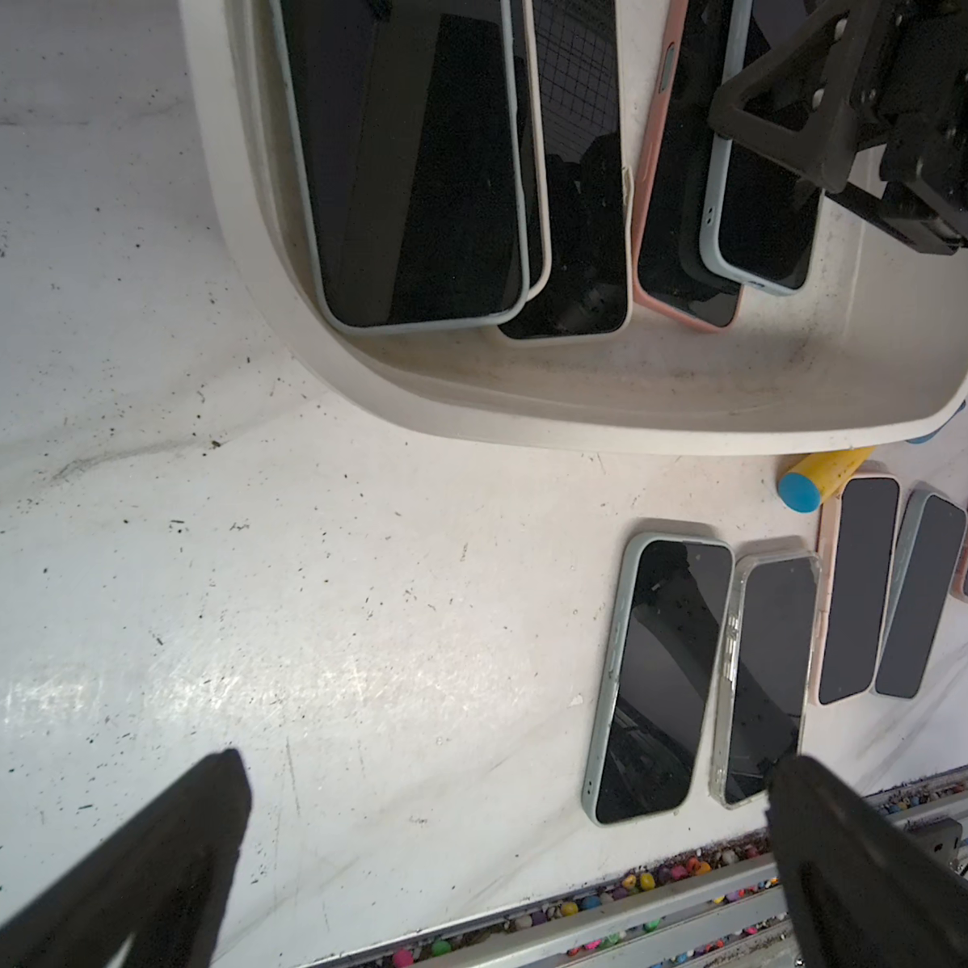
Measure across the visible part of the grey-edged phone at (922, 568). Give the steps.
Physical span: about 15.0 cm
Endpoints: (887, 695), (942, 496)
Span in pixels = sqrt((942 - 887)^2 + (695 - 496)^2) = 206 px
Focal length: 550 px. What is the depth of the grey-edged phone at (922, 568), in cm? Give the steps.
Depth = focal length * physical span / span in pixels = 550 * 15.0 / 206 = 40.0 cm
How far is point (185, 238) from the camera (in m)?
0.18
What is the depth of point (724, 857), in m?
0.38
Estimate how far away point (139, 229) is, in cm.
17.6
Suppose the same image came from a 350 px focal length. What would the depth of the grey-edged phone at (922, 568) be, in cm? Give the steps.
Depth = focal length * physical span / span in pixels = 350 * 15.0 / 206 = 25.5 cm
